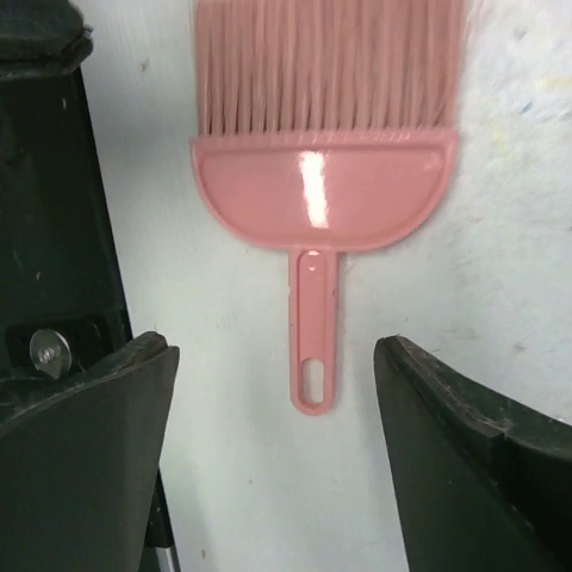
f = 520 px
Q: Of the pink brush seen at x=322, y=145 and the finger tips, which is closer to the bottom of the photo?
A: the finger tips
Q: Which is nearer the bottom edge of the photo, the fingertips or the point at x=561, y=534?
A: the point at x=561, y=534
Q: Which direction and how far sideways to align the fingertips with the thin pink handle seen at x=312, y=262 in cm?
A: right: 1.8 centimeters
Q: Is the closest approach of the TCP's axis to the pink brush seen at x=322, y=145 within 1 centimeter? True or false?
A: false
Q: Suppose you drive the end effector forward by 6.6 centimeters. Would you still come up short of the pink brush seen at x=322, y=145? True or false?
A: true
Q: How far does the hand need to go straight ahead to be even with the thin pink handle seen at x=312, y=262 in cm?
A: 8.4 centimeters
